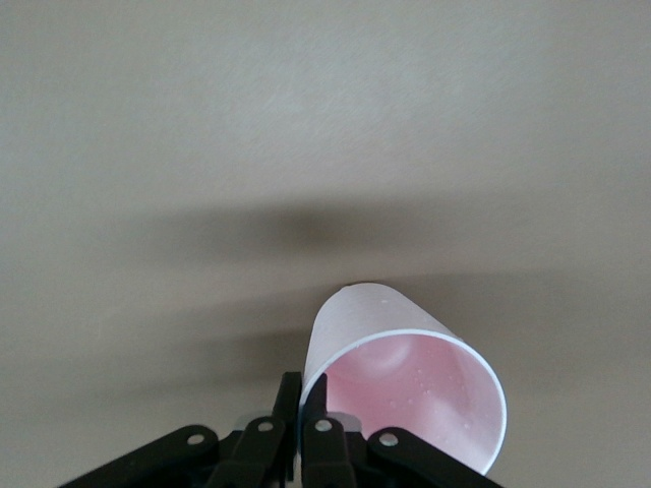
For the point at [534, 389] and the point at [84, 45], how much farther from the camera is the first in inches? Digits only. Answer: 1.9
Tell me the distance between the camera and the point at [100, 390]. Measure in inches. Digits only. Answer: 9.1
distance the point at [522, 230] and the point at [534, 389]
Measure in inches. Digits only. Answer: 3.9
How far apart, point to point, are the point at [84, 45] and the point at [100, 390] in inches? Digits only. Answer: 7.4
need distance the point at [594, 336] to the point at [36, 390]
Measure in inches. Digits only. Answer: 13.0
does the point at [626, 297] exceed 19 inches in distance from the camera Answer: No.
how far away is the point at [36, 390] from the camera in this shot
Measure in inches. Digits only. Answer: 9.1
